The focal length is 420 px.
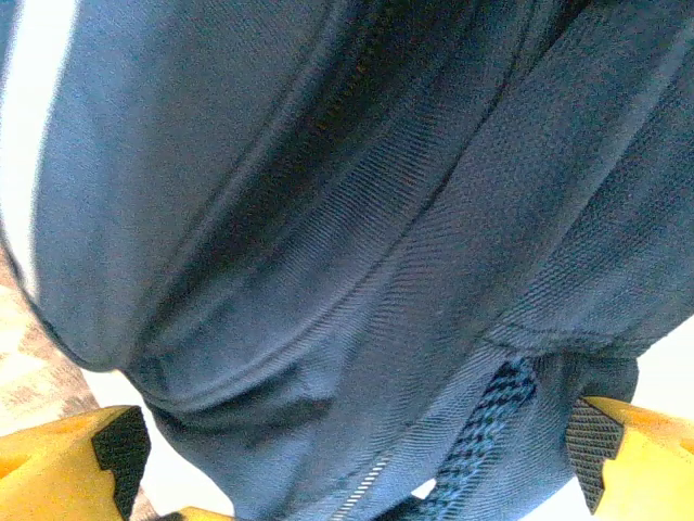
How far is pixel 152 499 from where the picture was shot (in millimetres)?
650

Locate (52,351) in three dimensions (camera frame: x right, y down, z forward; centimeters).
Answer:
(-50.6, 15.4, 71.1)

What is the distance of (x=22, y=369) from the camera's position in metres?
0.677

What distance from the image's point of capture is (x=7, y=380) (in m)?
0.660

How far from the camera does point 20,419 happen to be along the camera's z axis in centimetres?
64.9

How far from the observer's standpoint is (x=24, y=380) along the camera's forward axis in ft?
2.208

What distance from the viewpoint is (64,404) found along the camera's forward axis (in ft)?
2.265

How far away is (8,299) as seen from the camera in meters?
0.705

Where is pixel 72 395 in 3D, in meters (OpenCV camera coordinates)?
(-0.466, 0.227, 0.701)

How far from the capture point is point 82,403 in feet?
2.296

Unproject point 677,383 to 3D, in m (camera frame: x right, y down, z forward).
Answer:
(0.117, 0.044, 0.150)

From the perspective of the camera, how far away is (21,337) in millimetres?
694
